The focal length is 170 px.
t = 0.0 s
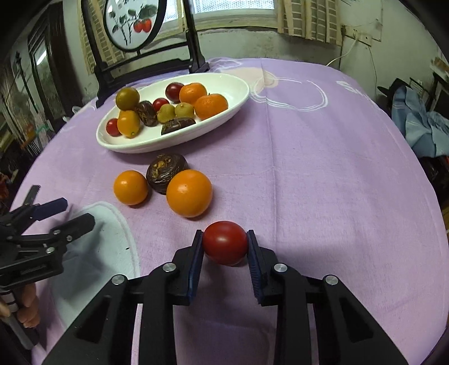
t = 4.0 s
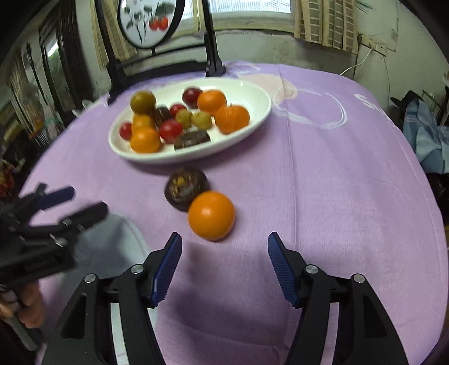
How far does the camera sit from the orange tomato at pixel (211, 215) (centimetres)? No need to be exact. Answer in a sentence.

The camera is 12 cm from the orange tomato at pixel (211, 215).

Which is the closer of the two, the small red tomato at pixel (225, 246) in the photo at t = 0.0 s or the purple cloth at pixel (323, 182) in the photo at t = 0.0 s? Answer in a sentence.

The small red tomato sits closer.

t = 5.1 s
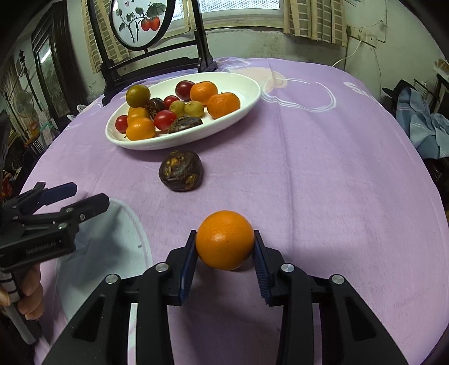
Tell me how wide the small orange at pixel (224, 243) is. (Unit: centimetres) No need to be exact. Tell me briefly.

roughly 4 cm

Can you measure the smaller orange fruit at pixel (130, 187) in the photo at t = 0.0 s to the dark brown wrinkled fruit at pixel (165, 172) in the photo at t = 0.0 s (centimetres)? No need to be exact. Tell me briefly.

Close to 4 cm.

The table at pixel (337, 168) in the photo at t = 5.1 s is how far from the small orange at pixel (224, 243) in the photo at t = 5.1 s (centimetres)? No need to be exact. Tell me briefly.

About 14 cm, straight-line.

